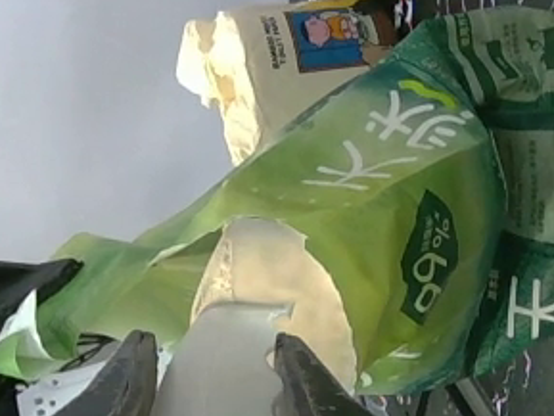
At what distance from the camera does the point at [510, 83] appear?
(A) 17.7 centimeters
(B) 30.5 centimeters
B
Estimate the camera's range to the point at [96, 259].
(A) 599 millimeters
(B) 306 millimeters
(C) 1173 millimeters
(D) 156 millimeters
B
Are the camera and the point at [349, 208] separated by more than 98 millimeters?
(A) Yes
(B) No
A
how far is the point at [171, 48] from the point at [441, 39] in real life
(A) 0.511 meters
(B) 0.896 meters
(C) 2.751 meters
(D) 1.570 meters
A
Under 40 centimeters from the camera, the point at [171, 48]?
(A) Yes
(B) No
B
